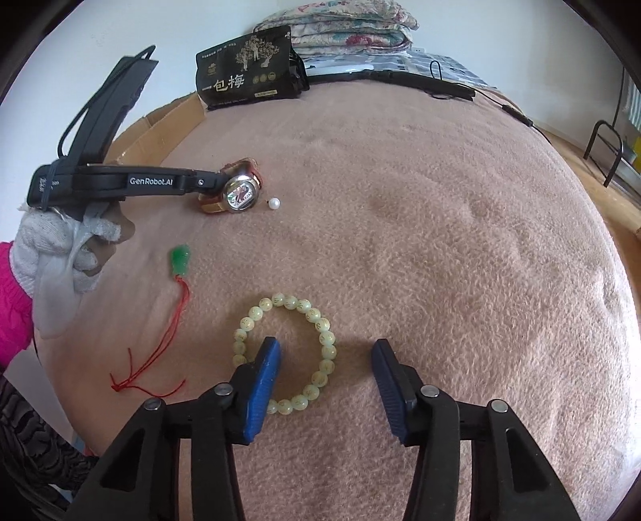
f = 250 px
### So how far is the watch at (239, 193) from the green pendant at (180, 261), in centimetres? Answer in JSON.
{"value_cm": 7.0}

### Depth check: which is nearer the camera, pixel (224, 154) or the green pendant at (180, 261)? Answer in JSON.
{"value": "green pendant at (180, 261)"}

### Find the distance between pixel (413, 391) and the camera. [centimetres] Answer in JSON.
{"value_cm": 7.5}

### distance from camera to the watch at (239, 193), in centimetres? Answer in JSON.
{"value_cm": 17.9}

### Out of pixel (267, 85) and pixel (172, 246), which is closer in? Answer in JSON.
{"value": "pixel (172, 246)"}

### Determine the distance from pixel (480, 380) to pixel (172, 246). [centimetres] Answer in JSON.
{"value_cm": 23.5}

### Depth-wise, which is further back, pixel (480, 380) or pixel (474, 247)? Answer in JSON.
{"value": "pixel (474, 247)"}

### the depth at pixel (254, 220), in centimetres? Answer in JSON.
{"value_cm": 17.9}

